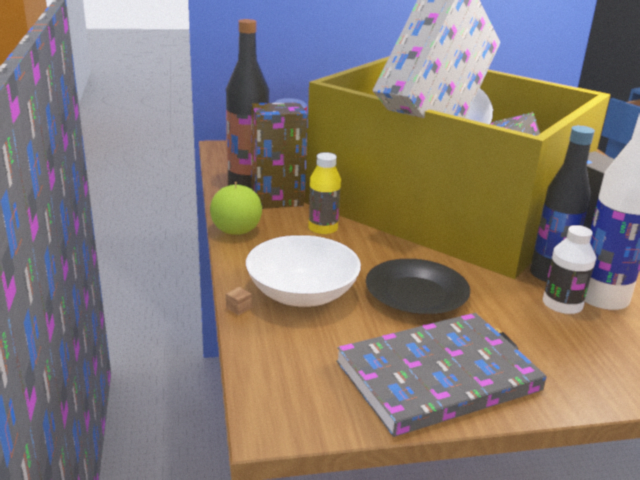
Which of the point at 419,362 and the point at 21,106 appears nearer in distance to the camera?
the point at 419,362

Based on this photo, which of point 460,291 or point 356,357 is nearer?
point 356,357

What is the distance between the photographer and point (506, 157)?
100.1 cm

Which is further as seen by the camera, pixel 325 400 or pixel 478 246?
pixel 478 246

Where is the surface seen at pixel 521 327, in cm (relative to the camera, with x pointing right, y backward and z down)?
(27.1, -95.4, 11.8)

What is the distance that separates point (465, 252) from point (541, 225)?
0.400 ft

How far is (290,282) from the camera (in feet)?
3.351

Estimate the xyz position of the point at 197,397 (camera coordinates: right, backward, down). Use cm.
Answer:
(-29.6, -171.2, 38.0)

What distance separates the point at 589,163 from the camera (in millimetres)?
1047

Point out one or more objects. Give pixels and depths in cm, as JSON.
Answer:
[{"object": "block", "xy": [238, 300], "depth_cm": 93.8}, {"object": "book", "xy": [438, 372], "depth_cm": 82.7}]

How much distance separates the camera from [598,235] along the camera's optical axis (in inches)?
38.31

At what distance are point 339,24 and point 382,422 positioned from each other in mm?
976

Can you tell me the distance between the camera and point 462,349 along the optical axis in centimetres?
86.9

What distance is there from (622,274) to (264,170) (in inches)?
23.01

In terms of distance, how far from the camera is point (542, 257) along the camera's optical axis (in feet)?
3.450

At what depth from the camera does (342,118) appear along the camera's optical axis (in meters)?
1.150

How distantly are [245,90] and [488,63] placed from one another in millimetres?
406

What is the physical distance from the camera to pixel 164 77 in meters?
4.129
